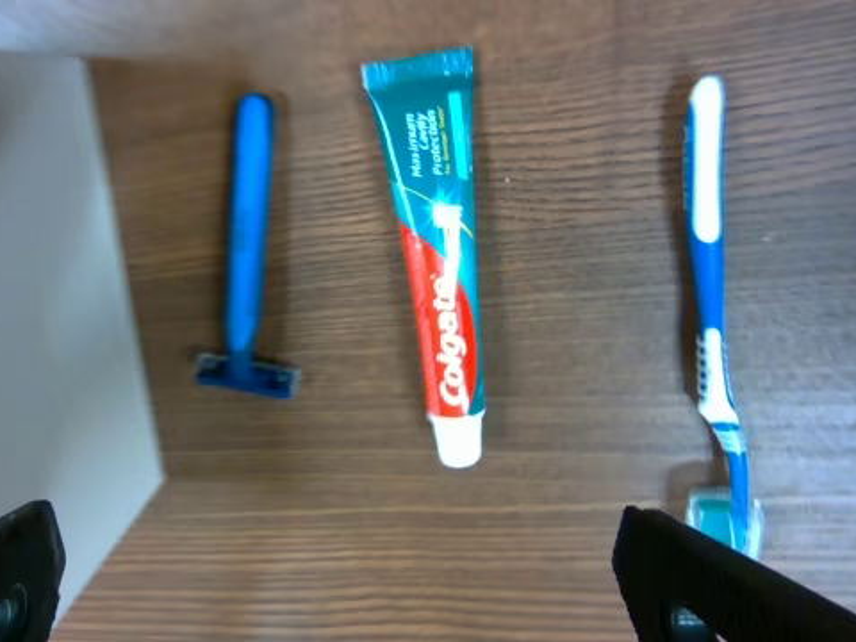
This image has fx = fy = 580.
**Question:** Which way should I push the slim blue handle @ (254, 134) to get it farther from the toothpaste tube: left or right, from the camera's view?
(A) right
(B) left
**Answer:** (B)

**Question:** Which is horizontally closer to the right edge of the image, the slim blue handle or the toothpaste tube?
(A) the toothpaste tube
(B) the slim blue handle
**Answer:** (A)

